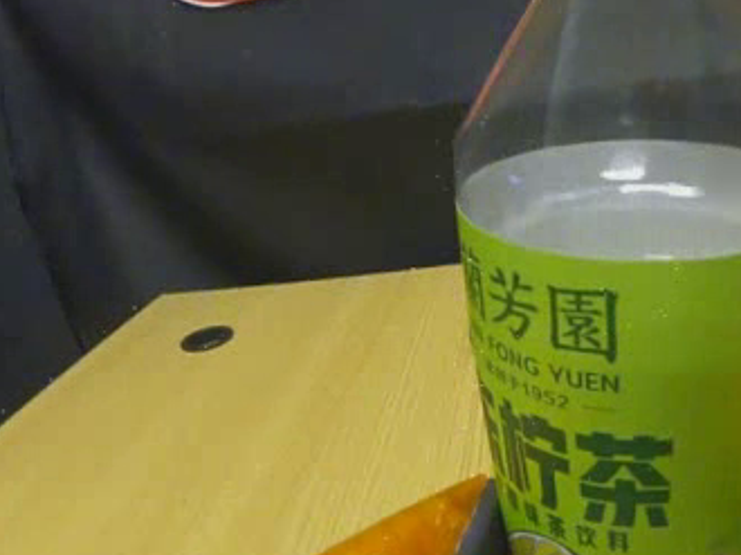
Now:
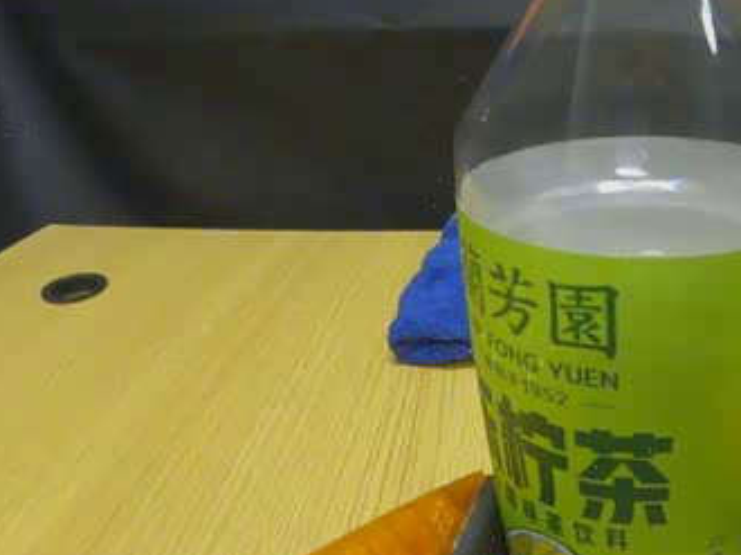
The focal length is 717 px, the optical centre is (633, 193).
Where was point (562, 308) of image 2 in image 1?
moved
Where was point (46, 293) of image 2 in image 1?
[183, 345]
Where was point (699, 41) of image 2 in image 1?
moved
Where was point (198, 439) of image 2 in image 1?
[347, 421]
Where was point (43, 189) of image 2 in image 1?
[149, 274]
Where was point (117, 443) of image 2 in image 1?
[285, 433]
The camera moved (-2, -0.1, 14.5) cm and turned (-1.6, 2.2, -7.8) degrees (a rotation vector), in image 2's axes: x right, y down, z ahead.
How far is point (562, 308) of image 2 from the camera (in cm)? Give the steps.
In image 1: it moved, so can't triangulate
Depth ≈ 9.2 cm
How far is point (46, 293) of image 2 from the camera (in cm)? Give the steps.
In image 1: (183, 345)
Lens distortion: too large to triangulate
Depth ≈ 39.8 cm
